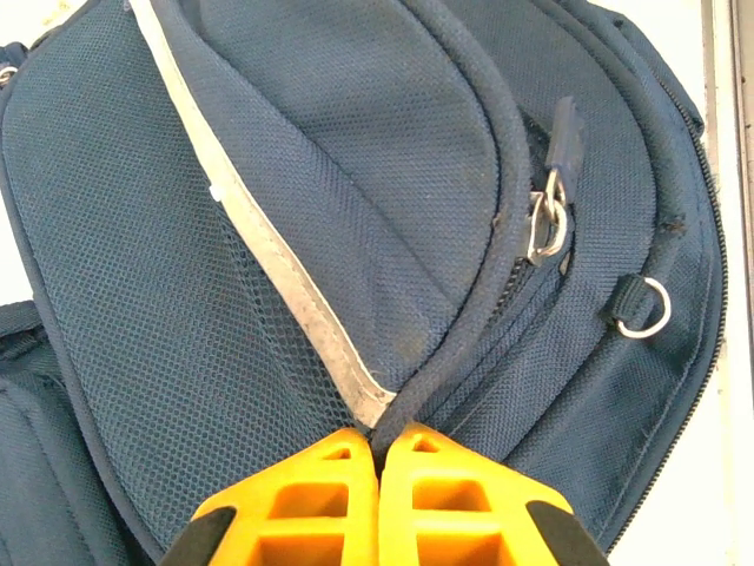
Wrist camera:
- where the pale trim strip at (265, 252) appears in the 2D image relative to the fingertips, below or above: above
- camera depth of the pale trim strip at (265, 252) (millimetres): 99
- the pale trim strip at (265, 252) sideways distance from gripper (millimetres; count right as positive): -25
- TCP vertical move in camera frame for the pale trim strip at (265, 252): up
